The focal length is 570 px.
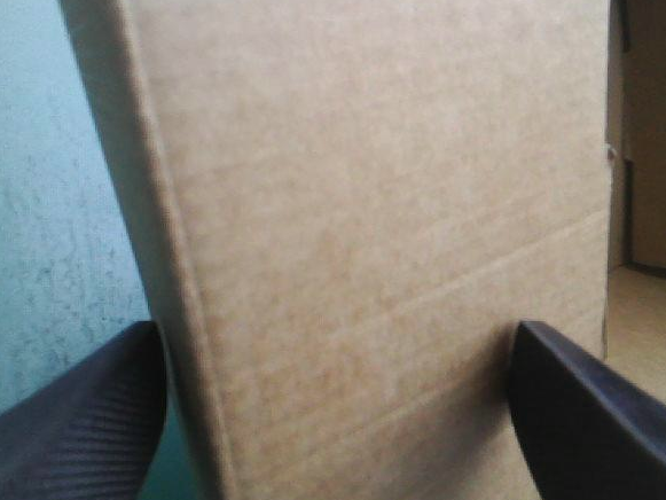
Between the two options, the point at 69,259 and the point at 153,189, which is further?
the point at 69,259

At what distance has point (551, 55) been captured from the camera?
0.381 feet

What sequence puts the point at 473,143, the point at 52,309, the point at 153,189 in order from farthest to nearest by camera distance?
the point at 52,309
the point at 473,143
the point at 153,189

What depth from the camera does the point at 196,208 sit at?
0.266ft

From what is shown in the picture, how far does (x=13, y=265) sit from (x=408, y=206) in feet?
1.100

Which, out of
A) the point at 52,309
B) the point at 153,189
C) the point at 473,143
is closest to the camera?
the point at 153,189

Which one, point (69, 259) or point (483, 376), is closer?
point (483, 376)

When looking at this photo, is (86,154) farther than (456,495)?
Yes

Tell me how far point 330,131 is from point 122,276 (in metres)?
0.330

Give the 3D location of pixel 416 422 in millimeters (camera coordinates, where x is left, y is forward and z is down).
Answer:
(-17, 115, 34)

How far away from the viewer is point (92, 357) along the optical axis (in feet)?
0.328

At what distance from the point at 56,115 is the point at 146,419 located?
1.233ft

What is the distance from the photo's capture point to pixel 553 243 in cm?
12.9

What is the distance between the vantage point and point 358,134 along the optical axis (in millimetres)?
93

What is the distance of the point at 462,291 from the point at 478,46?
4.8 cm

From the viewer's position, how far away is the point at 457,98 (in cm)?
10.4

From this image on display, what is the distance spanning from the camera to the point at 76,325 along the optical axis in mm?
362

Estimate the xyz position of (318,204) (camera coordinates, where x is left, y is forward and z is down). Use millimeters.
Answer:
(2, 92, -7)

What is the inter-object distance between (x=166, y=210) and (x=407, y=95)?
46 millimetres

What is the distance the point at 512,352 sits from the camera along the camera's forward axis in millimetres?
123

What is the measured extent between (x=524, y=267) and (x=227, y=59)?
79 mm

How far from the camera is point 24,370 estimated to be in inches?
13.35

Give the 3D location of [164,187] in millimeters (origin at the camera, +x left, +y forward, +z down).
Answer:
(23, 78, -9)
